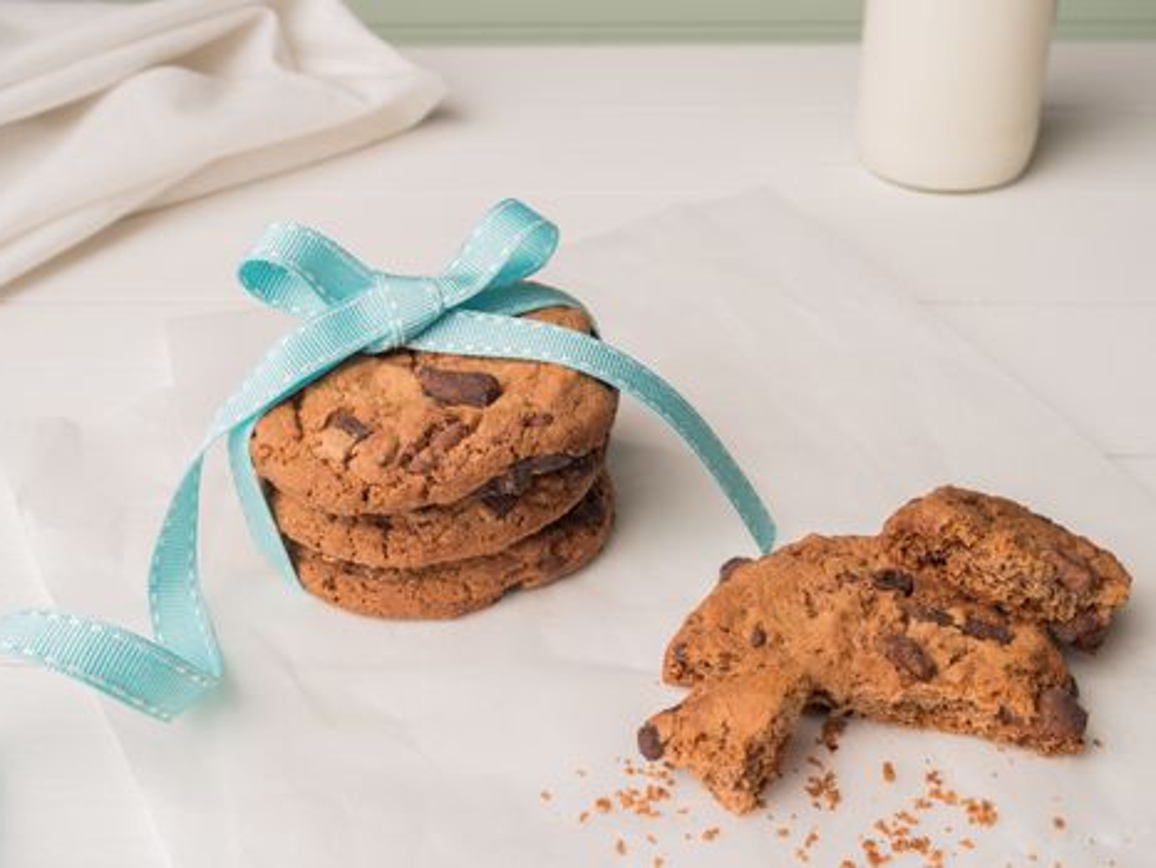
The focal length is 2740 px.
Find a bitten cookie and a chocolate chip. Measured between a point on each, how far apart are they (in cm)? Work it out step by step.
Bitten cookie: pixel (849, 665), depth ≈ 54.6 cm
Chocolate chip: pixel (524, 474), depth ≈ 56.2 cm
Gap in the image plane ≈ 7.5 cm
Depth gap = 56.2 - 54.6 = 1.6 cm
Total distance = sqrt(gap in the image plane^2 + depth gap^2) = sqrt(7.5^2 + 1.6^2) = 7.7 cm
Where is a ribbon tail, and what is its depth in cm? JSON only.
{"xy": [611, 373], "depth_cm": 57.2}
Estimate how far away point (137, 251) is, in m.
0.72
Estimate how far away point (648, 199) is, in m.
0.74
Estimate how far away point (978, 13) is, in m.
0.70
